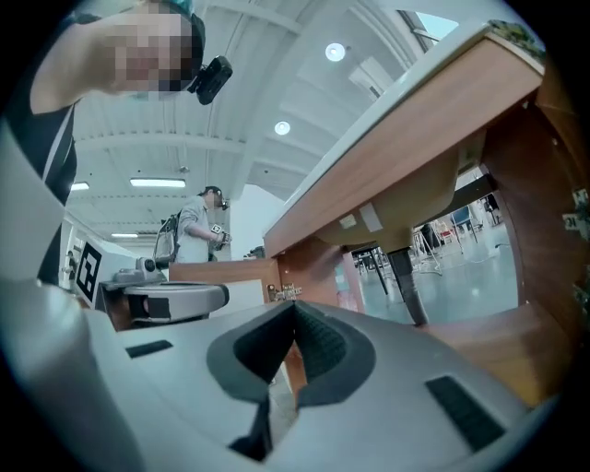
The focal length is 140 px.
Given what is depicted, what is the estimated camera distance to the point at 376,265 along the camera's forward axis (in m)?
1.001

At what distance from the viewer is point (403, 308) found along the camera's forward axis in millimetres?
592

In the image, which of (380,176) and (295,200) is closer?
(380,176)

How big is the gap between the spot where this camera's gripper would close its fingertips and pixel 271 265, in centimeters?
27.8

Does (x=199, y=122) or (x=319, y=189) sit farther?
(x=199, y=122)

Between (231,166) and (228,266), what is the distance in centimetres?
277.7

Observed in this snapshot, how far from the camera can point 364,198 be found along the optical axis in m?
0.147

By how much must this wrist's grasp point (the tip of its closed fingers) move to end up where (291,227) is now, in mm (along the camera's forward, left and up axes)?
(180, -2, 64)

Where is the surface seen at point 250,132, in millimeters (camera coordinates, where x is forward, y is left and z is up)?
(1736, 641, 1475)

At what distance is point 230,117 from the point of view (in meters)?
1.571

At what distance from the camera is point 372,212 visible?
224 mm

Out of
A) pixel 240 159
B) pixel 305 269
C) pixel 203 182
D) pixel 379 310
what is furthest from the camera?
pixel 203 182

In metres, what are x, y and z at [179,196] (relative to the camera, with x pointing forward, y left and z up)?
(2.801, 2.820, 0.883)

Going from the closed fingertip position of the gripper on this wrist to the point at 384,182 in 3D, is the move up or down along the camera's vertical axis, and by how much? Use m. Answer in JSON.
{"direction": "up", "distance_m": 0.105}

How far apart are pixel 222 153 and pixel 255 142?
0.730 meters

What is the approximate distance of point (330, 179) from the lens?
18.9cm

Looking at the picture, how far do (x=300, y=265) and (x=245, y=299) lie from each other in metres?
0.206

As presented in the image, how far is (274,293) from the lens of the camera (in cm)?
35.0

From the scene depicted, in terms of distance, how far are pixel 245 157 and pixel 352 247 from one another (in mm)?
2295

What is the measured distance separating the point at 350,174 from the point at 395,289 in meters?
1.233

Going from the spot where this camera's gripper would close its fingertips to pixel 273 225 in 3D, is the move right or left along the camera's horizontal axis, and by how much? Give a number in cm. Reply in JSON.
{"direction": "left", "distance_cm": 4.9}

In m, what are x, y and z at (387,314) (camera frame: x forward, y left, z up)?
(0.582, -0.486, -0.427)

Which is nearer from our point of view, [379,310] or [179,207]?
[379,310]

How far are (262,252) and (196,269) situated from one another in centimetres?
247.1

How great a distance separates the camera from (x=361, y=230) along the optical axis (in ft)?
0.900

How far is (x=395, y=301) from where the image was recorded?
28.19 inches

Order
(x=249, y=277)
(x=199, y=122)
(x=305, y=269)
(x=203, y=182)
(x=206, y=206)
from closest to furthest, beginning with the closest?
(x=249, y=277), (x=305, y=269), (x=206, y=206), (x=199, y=122), (x=203, y=182)
